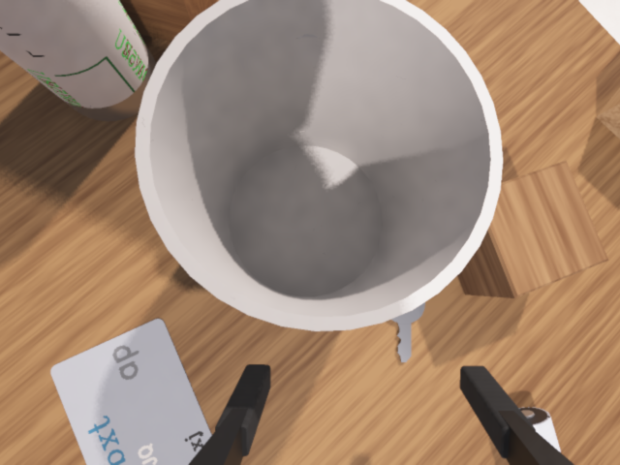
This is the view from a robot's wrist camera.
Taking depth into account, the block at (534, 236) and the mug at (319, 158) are 0.109m apart.
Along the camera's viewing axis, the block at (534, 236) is 0.154m out.
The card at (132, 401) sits 0.182m from the camera.
